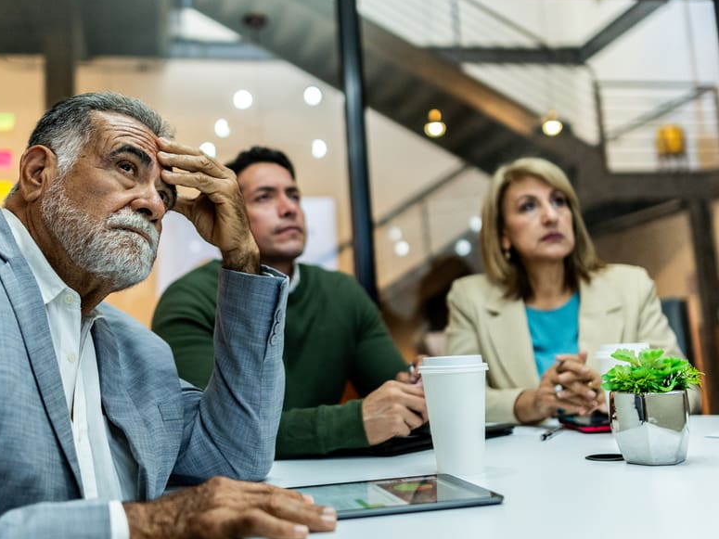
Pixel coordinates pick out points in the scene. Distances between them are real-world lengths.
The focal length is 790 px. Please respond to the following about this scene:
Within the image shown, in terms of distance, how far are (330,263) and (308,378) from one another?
70 cm

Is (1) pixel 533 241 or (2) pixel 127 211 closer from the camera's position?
(2) pixel 127 211

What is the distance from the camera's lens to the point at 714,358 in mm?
3025

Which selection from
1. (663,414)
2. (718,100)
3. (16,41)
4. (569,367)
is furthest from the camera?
(718,100)

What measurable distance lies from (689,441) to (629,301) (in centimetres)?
101

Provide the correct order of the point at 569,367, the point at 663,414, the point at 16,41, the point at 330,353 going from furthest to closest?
the point at 16,41, the point at 330,353, the point at 569,367, the point at 663,414

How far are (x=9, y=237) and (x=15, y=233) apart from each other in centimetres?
4

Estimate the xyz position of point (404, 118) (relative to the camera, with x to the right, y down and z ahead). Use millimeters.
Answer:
(162, -560, 2906)

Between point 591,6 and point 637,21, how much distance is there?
198 mm

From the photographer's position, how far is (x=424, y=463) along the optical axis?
124 centimetres

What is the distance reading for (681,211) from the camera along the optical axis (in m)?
3.08

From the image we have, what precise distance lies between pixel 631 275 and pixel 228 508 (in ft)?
6.17

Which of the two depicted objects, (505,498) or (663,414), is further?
(663,414)

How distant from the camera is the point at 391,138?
2886 mm

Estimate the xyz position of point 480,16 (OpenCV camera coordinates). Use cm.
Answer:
(46, -98, 305)

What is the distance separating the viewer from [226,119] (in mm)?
2775

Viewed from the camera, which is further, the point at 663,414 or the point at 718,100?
the point at 718,100

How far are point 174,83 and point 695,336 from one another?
2.14 m

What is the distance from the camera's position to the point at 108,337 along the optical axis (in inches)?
47.2

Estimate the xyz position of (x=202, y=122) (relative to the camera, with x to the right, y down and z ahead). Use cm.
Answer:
(-56, -52, 275)

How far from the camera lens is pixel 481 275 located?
2.53 metres

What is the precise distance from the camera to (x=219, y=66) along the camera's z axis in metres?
2.82

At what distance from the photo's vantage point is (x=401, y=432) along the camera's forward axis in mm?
1292
